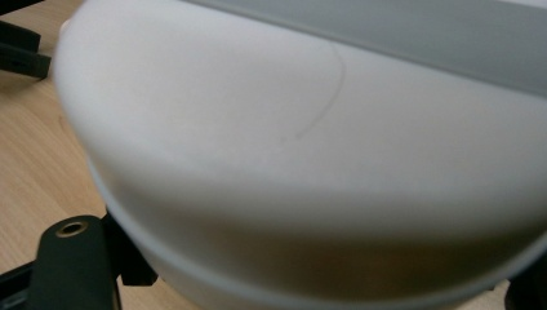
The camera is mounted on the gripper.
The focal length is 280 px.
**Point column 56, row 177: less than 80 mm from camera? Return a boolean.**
False

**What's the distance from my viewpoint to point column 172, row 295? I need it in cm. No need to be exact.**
14 cm.

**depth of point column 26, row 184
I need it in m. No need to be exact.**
0.20 m.

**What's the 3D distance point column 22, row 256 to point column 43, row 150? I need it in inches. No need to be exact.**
4 in.

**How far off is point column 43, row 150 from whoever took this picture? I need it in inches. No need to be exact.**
9 in.

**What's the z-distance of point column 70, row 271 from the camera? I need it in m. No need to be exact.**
0.05 m.

